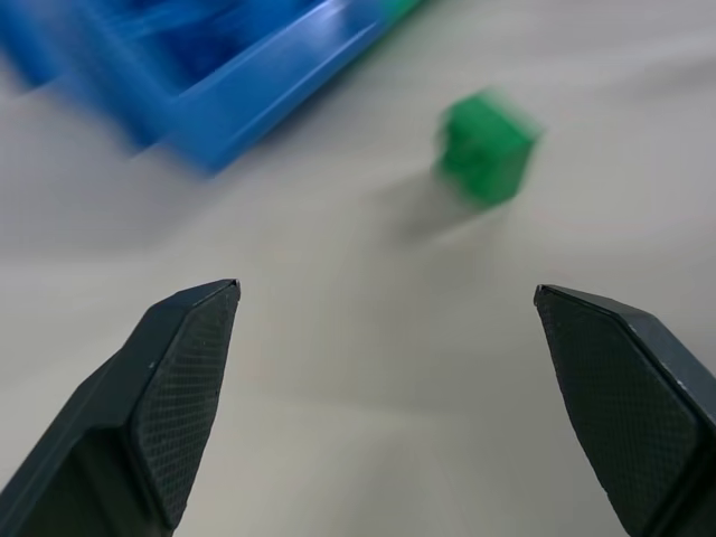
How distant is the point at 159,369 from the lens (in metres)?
0.063

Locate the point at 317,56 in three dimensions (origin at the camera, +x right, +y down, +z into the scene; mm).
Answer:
(-17, -89, 182)

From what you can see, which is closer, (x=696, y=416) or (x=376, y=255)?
(x=696, y=416)

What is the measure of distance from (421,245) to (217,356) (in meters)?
0.101

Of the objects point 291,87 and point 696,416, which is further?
point 291,87

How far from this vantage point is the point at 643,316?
0.073 m

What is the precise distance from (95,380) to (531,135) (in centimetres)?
15.4

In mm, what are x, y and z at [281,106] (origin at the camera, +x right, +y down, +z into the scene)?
(-30, -65, 174)

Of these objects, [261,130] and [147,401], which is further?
[261,130]

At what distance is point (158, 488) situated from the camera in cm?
6.1

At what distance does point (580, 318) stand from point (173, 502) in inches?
3.03

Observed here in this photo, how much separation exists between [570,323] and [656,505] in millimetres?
34

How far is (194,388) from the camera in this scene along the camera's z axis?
73 millimetres

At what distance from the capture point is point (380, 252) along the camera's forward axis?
16.7cm

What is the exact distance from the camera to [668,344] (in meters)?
0.068

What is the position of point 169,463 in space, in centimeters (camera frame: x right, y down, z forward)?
(-2.8, 2.9, 6.5)

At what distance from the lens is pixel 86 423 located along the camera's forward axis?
0.183 ft

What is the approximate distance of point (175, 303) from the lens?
76mm

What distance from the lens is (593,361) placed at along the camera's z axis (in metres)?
0.078

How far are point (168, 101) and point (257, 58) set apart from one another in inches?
1.52

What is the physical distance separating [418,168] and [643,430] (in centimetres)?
14.4
